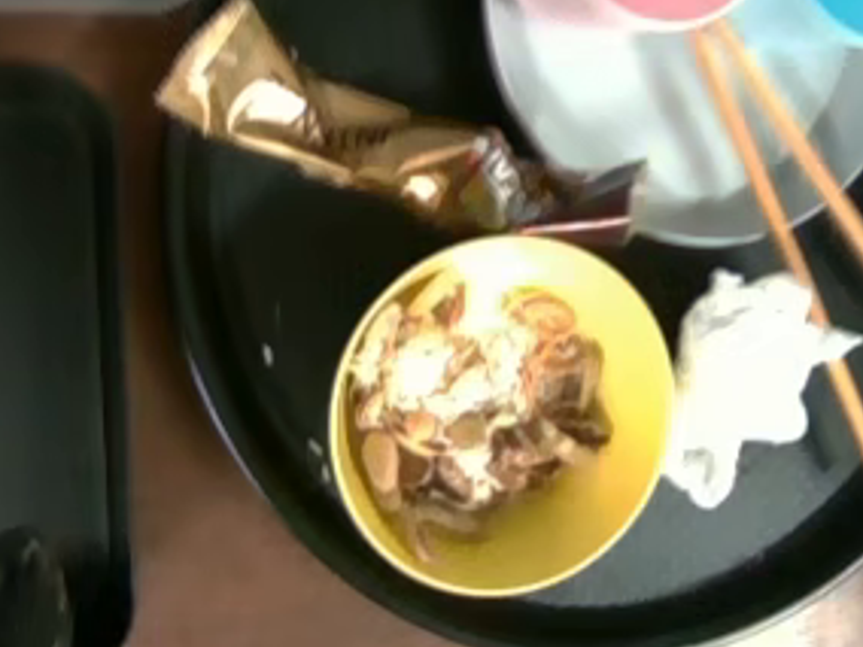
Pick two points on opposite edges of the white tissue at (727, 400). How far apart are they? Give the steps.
Real span: about 8.8 cm
Endpoints: (675, 483), (800, 286)
Span in the image = sqrt((800 - 675)^2 + (483 - 286)^2) = 233 px
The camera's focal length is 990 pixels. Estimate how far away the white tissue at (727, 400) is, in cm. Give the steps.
Depth = focal length * real span / span in the image = 990 * 8.8 / 233 = 37.4 cm
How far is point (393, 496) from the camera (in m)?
0.337
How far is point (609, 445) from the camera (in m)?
0.363
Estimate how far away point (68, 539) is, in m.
0.325
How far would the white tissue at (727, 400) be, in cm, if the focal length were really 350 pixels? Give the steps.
Depth = focal length * real span / span in the image = 350 * 8.8 / 233 = 13.2 cm
